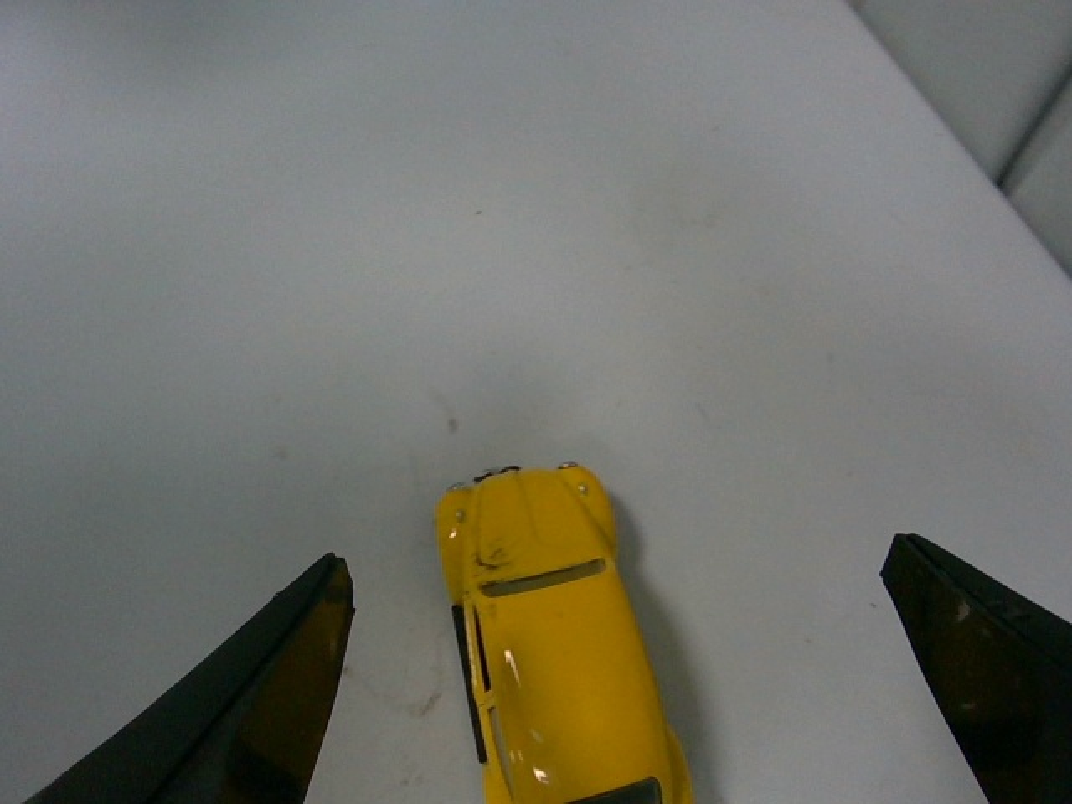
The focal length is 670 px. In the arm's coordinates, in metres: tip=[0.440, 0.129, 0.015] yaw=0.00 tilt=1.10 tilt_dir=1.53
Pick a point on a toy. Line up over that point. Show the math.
Toy: at (543, 630)
Where the gripper would land: (546, 649)
Gap right in the picture ≈ -0.001 m
Gap up in the picture ≈ 0.004 m
Picture right, in the arm's axes = (cos(yaw), sin(yaw)) = (cos(0.00), sin(0.00)) = (1.000, 0.000)
Picture up, in the arm's axes = (-sin(yaw), cos(yaw)) = (0.000, 1.000)
Move = gap right * picture right + gap up * picture up = -0.001 * (1.000, 0.000) + 0.004 * (0.000, 1.000) = (-0.001, 0.004) m
Goal = tip + move = (0.440, 0.129) + (-0.001, 0.004) = (0.439, 0.133) m
Length of the move = sqrt((-0.001)^2 + 0.004^2) = 0.004 m
Lined up before moving (within 0.02 m)? 0.004 < 0.02, so yes
